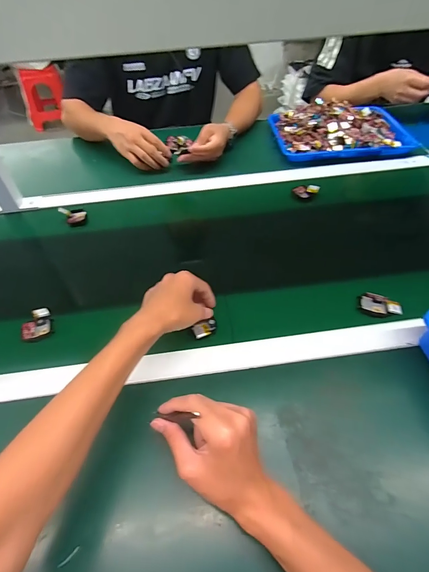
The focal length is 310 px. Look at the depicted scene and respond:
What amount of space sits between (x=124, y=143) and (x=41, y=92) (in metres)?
2.187

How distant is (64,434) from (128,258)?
893mm

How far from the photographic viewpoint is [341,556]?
289 millimetres

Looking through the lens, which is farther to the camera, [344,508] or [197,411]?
[344,508]

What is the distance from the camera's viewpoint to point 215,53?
86.5 cm

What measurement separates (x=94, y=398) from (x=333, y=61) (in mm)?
1148

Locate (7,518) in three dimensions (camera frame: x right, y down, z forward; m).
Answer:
(-0.155, 0.174, 0.228)

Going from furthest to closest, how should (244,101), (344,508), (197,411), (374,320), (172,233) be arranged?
(172,233) → (244,101) → (374,320) → (344,508) → (197,411)

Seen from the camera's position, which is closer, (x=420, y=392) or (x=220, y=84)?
(x=420, y=392)

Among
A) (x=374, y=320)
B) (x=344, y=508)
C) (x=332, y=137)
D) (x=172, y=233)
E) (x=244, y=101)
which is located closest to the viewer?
(x=344, y=508)

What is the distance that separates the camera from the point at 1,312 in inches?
33.74

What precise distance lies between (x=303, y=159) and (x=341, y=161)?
92mm

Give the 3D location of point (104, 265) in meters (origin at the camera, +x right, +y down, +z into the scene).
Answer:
(-0.368, -0.068, 1.037)

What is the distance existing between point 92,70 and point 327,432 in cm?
100.2

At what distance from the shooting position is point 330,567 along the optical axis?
0.902 ft

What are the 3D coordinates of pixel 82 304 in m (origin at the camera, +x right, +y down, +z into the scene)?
(-0.430, 0.063, 1.004)

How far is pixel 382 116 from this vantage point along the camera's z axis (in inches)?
34.48

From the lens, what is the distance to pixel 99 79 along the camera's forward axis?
2.846 feet

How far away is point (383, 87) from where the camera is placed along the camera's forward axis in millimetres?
874

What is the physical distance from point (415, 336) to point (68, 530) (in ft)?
1.752

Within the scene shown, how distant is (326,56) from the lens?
985 millimetres

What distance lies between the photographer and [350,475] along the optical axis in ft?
1.178
